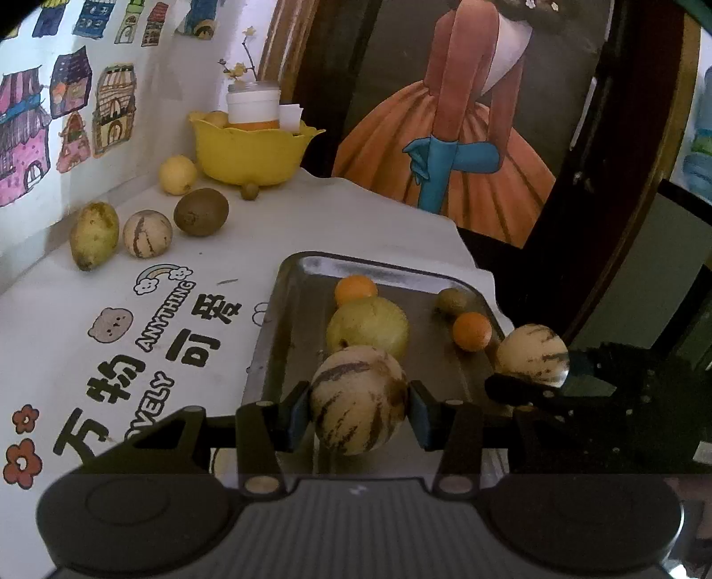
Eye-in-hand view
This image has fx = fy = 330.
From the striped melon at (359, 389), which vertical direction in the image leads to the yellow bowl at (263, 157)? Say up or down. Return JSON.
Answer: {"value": "up"}
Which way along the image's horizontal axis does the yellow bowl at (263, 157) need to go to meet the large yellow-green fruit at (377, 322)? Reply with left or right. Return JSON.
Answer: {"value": "right"}
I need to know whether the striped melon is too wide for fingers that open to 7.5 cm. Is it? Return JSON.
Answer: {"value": false}
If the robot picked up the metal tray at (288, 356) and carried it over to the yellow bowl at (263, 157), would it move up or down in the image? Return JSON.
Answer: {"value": "up"}
